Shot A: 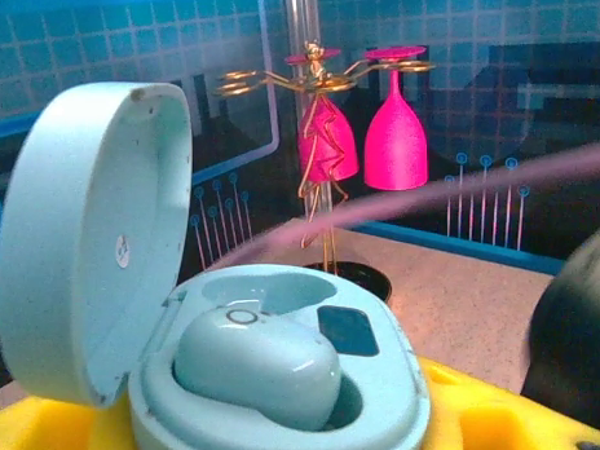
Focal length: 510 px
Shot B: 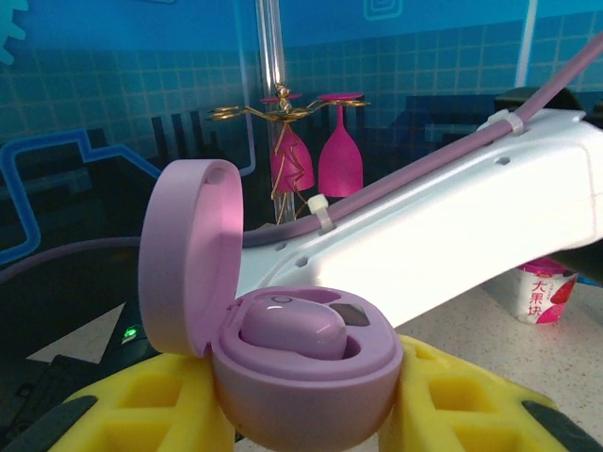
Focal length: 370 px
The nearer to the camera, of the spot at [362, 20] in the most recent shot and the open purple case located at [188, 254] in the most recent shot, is the open purple case located at [188, 254] in the most recent shot.
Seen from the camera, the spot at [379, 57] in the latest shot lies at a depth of 71.5cm.
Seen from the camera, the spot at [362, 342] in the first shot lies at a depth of 7.2cm.
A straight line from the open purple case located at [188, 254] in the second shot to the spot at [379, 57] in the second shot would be 75.7cm long.
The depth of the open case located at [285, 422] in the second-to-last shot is 5.6cm.
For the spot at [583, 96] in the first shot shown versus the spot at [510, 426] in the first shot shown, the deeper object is the spot at [583, 96] in the first shot shown.
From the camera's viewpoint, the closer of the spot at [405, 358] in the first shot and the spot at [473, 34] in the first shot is the spot at [405, 358] in the first shot.
